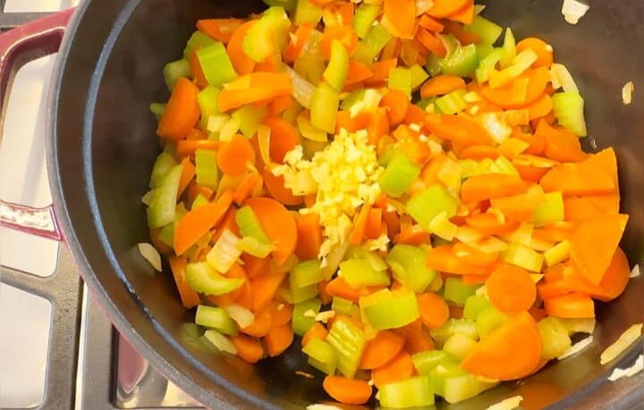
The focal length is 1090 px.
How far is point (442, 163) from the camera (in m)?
0.42
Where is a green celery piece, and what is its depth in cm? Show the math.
Location: (165, 199)
Endpoints: (153, 228), (177, 165)
Size in pixels = sqrt((177 - 153)^2 + (228 - 165)^2) = 67 px
Physical size ≈ 2.5 cm
Depth = focal length * physical size / size in pixels = 1090 * 2.5 / 67 = 40.7 cm
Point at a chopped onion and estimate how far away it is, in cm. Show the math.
Location: (621, 344)
Endpoints: (599, 363), (641, 325)
Size in pixels = sqrt((641 - 599)^2 + (363 - 325)^2) = 57 px
Physical size ≈ 1.9 cm
Depth = focal length * physical size / size in pixels = 1090 * 1.9 / 57 = 36.3 cm
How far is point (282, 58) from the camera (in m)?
0.43
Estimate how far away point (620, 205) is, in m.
0.41
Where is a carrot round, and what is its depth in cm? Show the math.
Location: (506, 350)
Endpoints: (471, 372), (538, 330)
Size in pixels = sqrt((538 - 471)^2 + (372 - 330)^2) = 79 px
Physical size ≈ 2.7 cm
Depth = focal length * physical size / size in pixels = 1090 * 2.7 / 79 = 37.3 cm
